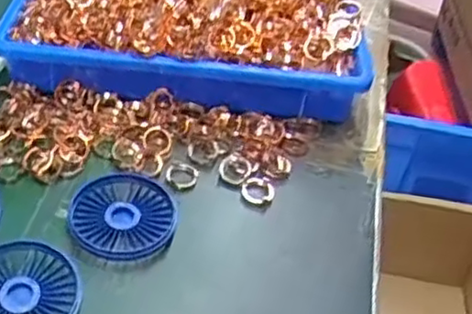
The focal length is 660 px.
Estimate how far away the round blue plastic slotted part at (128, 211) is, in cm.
54.7
